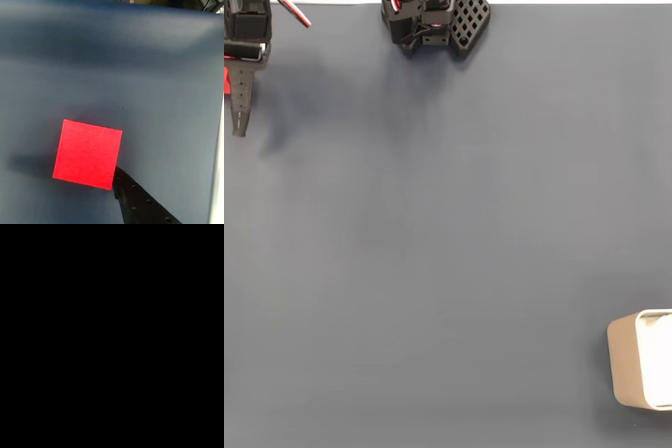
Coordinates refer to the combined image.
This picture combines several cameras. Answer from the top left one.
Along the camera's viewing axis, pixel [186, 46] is 0.153 m out.
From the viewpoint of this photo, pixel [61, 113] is 0.132 m away.
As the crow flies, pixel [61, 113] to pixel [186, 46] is 0.118 m.
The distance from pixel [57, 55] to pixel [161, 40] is 0.087 m.
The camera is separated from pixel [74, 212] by 0.129 m.
